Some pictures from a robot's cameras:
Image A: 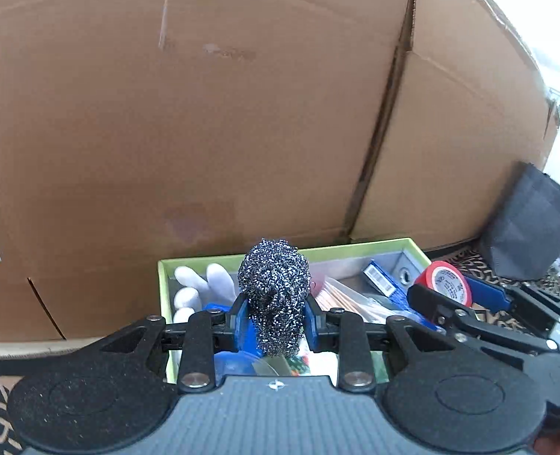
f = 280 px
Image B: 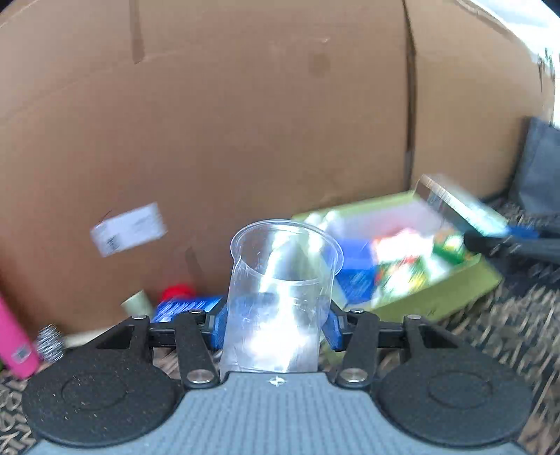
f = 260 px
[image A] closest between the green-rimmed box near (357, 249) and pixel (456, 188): The green-rimmed box near (357, 249)
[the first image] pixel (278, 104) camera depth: 19 cm
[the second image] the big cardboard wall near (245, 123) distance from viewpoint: 25 cm
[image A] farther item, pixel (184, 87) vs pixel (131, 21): Pixel (184, 87)
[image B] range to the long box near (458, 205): 17 cm
